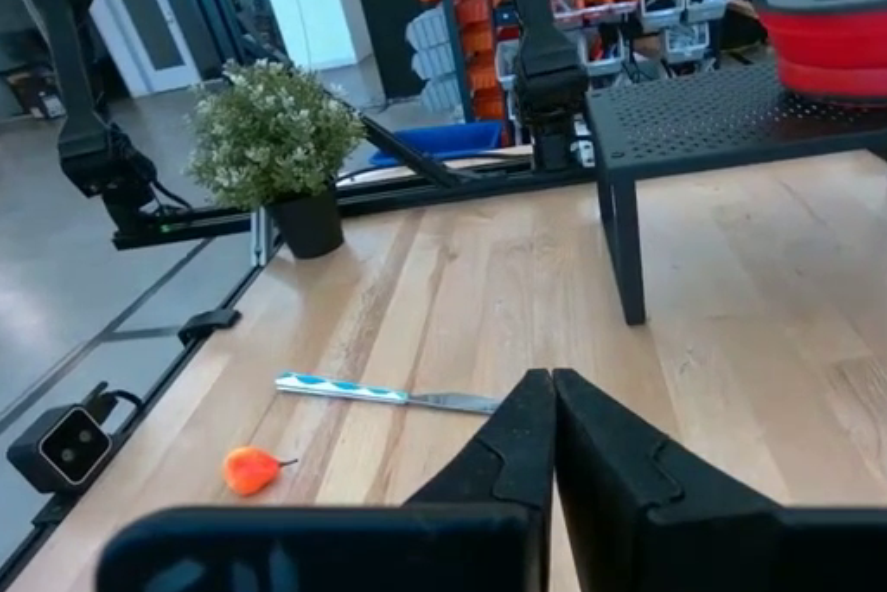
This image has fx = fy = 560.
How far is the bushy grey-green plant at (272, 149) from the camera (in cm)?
58.4
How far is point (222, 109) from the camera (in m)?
0.551
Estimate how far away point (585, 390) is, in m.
0.094
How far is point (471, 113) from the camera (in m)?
2.829
